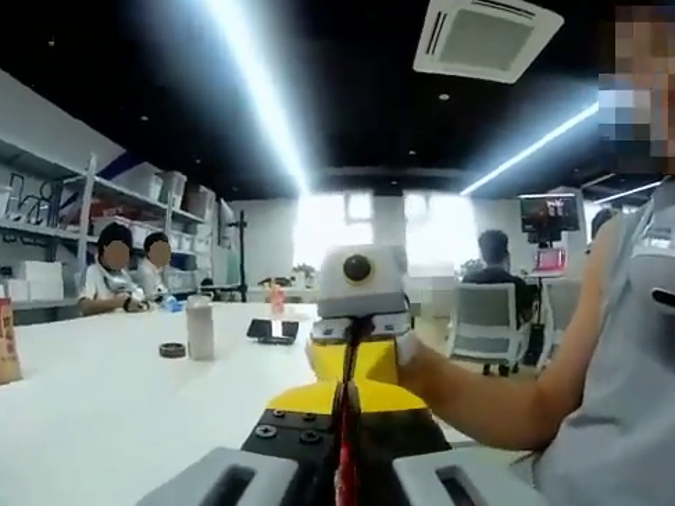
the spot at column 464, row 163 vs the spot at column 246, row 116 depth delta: 1.4 m
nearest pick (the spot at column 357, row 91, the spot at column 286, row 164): the spot at column 357, row 91
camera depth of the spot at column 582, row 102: 2.1 m
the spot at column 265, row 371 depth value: 0.6 m
